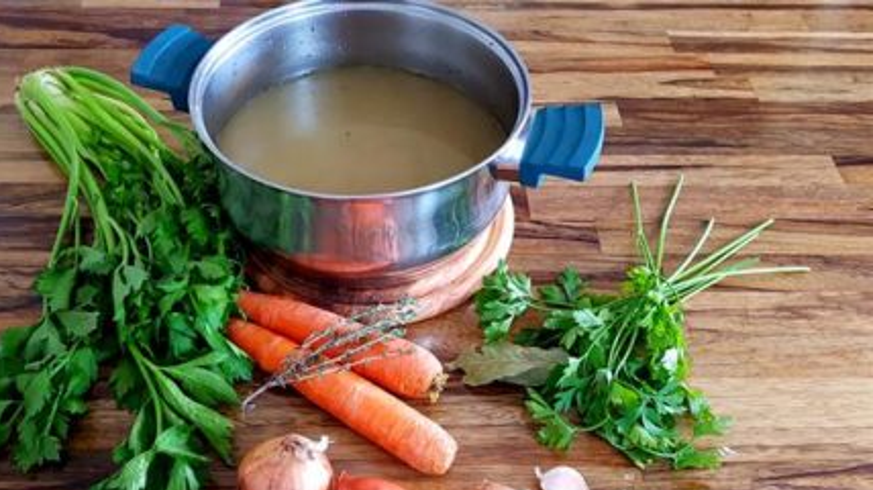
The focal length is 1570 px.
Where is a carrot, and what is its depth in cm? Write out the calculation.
Location: (355, 403)
Edges: (227, 325), (451, 462)
Apparent size = sqrt((451 - 227)^2 + (462 - 325)^2) = 263 px
Actual size ≈ 16.6 cm
Distance from the camera = focal length * actual size / apparent size = 1570 * 16.6 / 263 = 99.1 cm
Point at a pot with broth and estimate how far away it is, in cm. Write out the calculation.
Location: (360, 131)
Edges: (217, 135), (500, 129)
Apparent size = sqrt((500 - 217)^2 + (135 - 129)^2) = 283 px
Actual size ≈ 19.7 cm
Distance from the camera = focal length * actual size / apparent size = 1570 * 19.7 / 283 = 109.3 cm
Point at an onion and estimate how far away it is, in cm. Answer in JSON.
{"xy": [286, 480], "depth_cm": 91.8}
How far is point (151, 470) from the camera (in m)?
0.94
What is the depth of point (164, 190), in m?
1.07
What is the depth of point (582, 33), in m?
1.34
